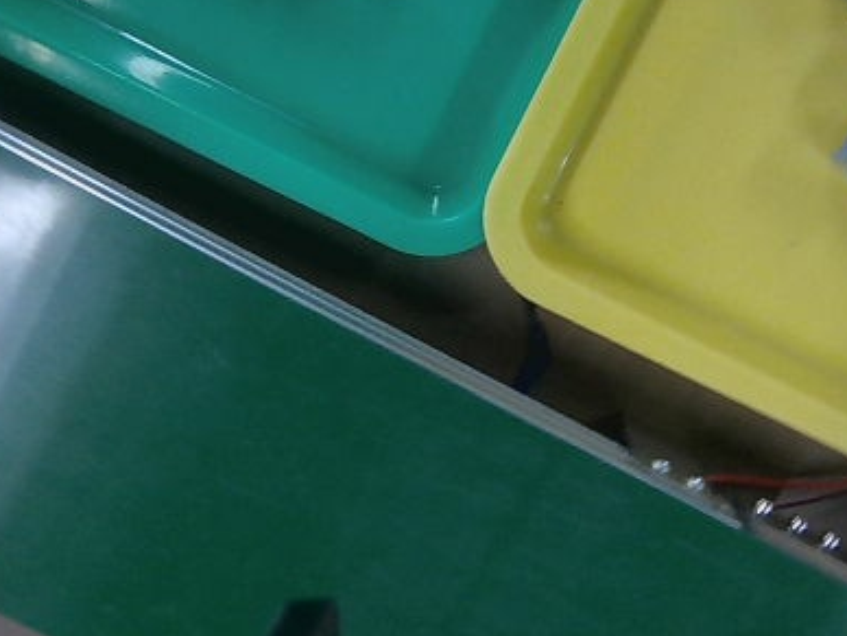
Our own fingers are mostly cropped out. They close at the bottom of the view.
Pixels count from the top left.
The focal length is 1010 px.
the yellow tray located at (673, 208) relative offset (hand frame) (millimetres; count left and down and forward as positive): (-30, -52, 258)
